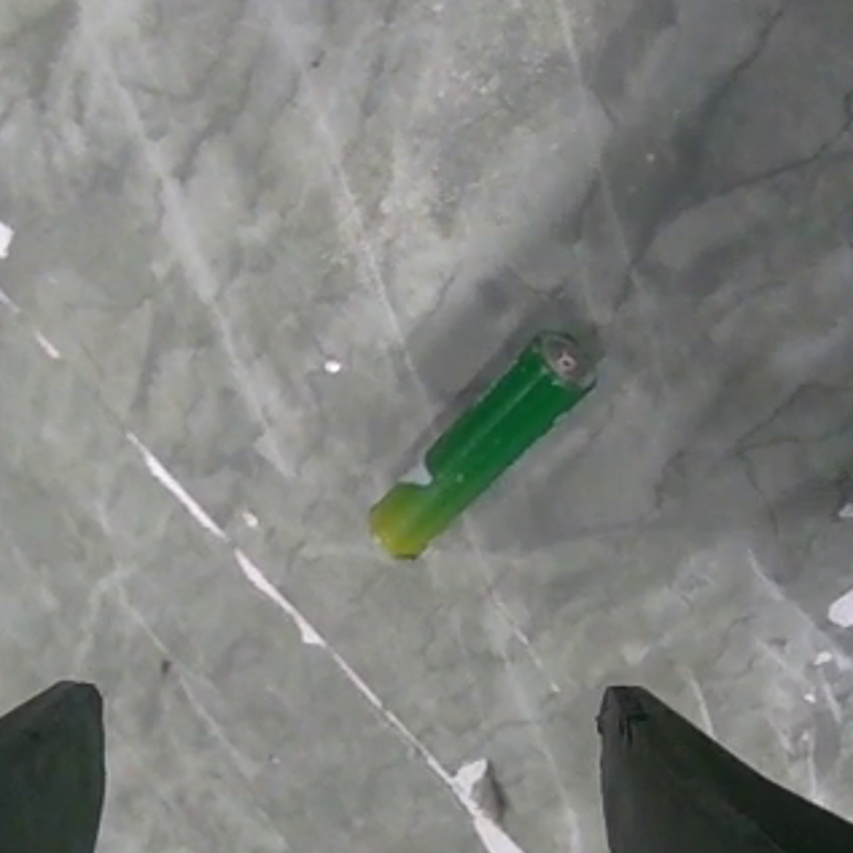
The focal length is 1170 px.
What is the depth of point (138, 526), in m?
0.212
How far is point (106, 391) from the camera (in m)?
0.196
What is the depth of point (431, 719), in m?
0.209
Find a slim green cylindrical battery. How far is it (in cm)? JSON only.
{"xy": [542, 386], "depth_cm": 15.7}
